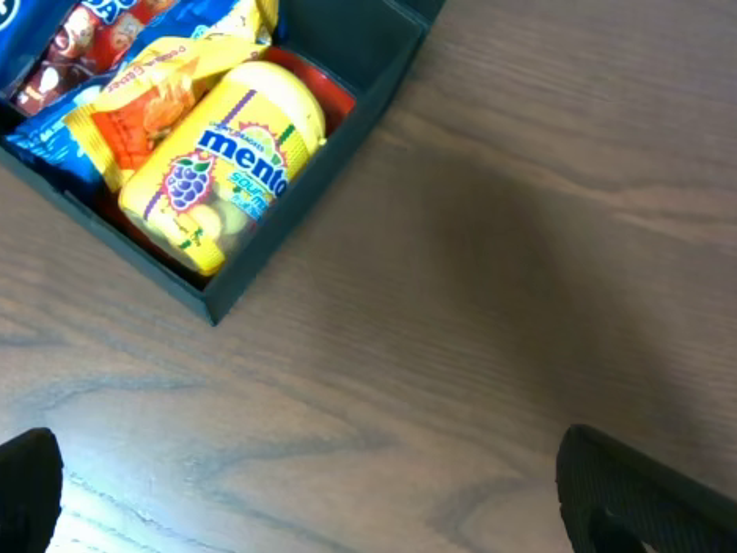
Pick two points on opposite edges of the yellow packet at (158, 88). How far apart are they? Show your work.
Real size ≈ 8.5 cm
Opposite edges: (89, 156), (212, 37)
Size in pixels = sqrt((212 - 89)^2 + (156 - 37)^2) = 171 px
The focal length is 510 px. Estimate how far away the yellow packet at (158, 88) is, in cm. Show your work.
Distance = focal length * real size / size in pixels = 510 * 8.5 / 171 = 25.4 cm
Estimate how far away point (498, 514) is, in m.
0.287
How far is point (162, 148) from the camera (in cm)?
24.5
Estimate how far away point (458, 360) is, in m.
0.304
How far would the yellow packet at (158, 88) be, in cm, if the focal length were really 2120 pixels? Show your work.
Distance = focal length * real size / size in pixels = 2120 * 8.5 / 171 = 105.4 cm
